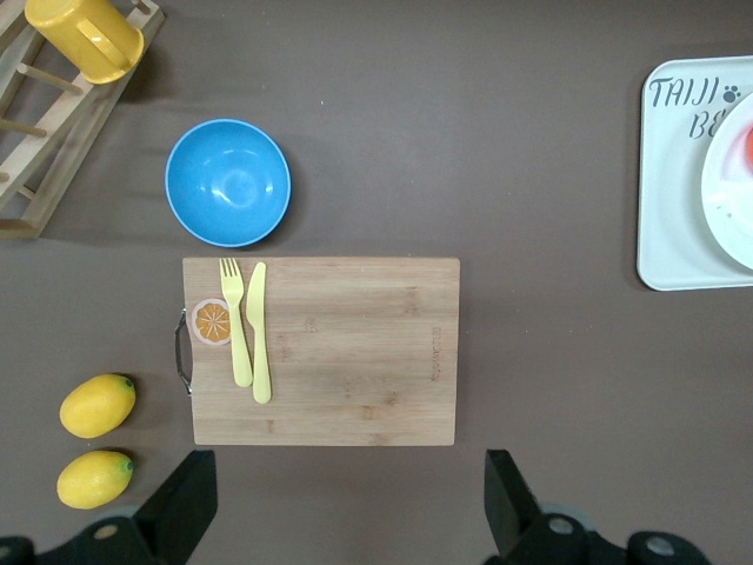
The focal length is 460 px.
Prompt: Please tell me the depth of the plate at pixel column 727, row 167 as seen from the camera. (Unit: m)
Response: 0.536 metres

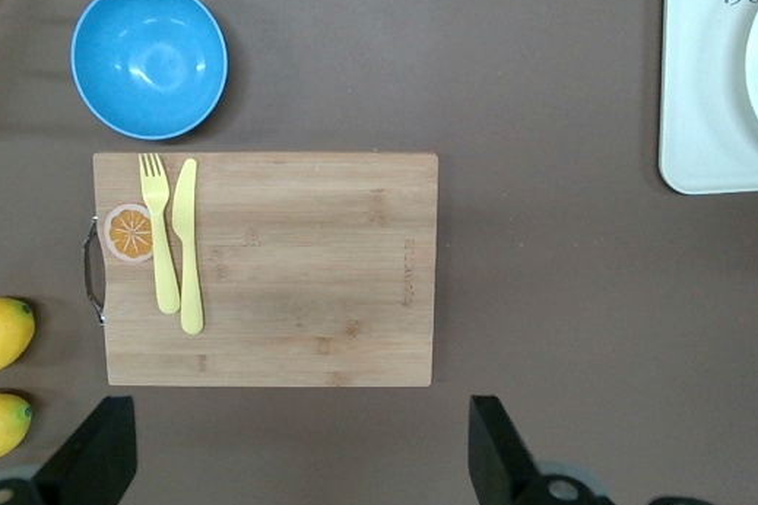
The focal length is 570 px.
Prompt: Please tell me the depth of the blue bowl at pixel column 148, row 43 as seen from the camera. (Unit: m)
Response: 0.513 metres

